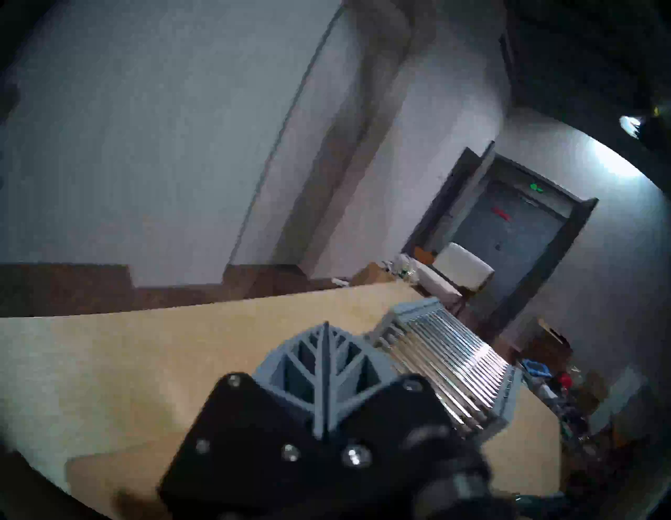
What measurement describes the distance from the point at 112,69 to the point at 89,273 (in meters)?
0.971

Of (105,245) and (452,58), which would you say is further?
(452,58)

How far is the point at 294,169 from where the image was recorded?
1.674 meters

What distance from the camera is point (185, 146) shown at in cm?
101.6

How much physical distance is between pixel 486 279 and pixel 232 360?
112.66 inches

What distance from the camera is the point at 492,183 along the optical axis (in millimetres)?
5263

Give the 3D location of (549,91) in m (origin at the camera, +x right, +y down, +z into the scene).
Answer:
(3.318, -2.508, 3.008)

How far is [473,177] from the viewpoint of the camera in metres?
3.220

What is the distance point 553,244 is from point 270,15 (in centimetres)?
374.9

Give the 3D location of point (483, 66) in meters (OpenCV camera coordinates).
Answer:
(1.429, -1.773, 1.997)

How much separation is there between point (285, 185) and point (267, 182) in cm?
14.0

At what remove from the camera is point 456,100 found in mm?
2040

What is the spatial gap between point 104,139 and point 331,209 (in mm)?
1499

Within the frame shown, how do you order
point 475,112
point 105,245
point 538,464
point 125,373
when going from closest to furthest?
point 125,373 < point 538,464 < point 105,245 < point 475,112

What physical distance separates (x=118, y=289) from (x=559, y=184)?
15.529 feet

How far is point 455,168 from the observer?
3284 mm

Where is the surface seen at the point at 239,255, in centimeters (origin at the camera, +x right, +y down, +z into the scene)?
(-64.0, -1.9, 180.2)

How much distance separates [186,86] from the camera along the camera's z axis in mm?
875

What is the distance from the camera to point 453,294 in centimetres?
231.3

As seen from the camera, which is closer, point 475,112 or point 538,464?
point 538,464

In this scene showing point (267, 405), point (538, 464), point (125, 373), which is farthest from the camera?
point (538, 464)

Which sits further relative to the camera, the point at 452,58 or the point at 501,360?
the point at 452,58

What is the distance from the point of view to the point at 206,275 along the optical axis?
1492 mm
